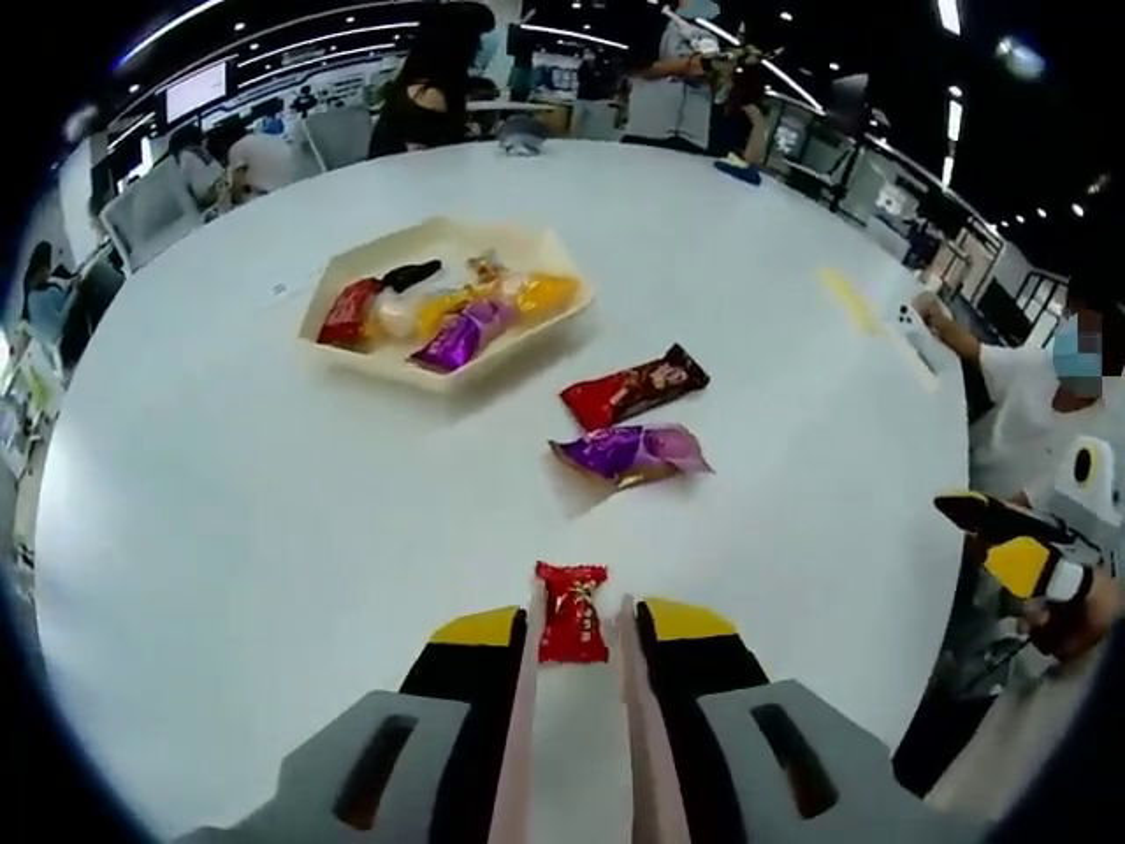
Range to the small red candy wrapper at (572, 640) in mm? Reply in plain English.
140 mm, roughly.
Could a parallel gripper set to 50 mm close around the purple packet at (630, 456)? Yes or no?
Yes.
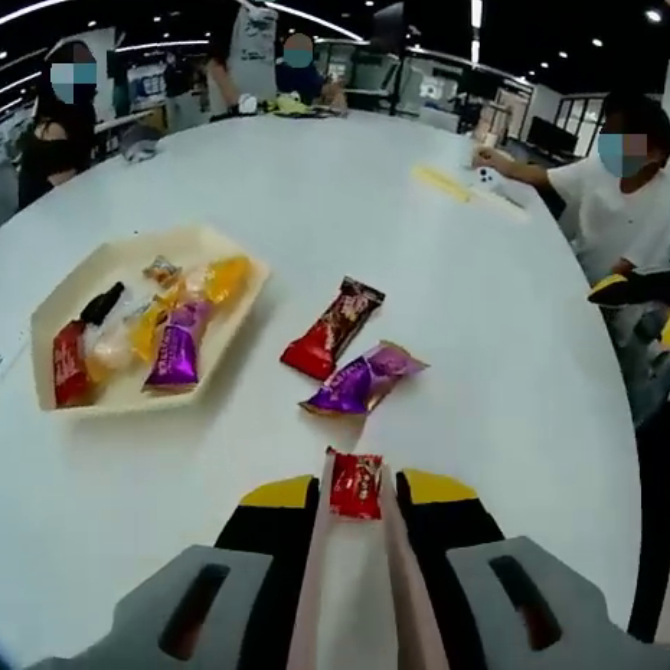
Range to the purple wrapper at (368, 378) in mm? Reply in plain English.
182 mm, roughly.
